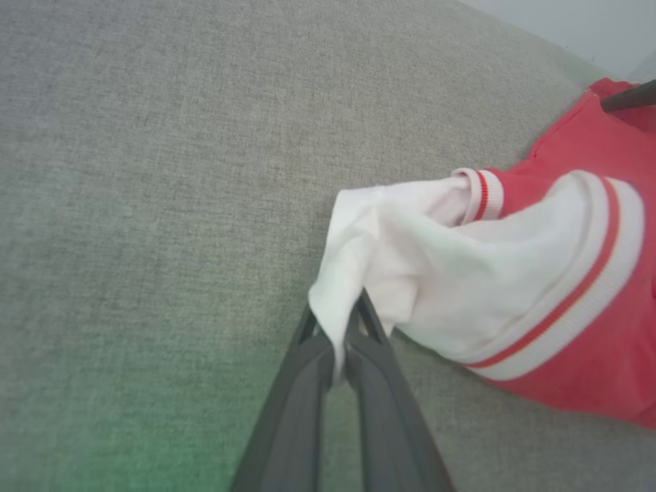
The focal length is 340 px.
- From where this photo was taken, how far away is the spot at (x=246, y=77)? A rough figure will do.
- about 15 centimetres
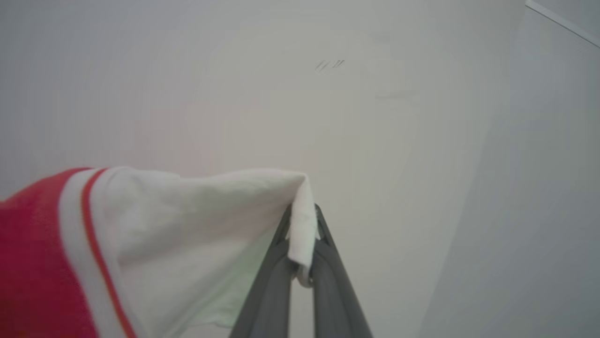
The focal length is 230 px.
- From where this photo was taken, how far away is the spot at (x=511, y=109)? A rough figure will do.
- about 35 centimetres
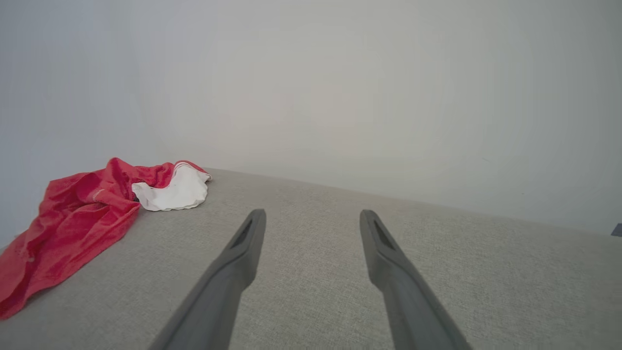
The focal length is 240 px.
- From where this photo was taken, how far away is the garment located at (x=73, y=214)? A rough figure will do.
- about 33 centimetres
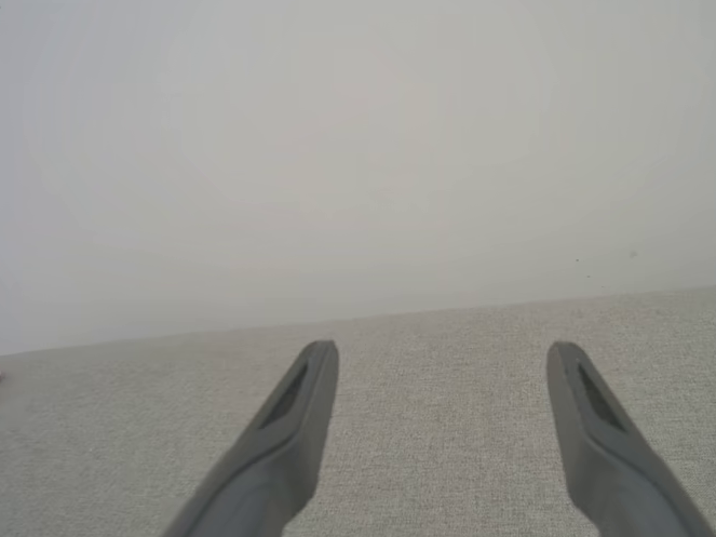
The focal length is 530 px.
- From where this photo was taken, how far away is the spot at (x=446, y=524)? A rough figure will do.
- about 25 centimetres
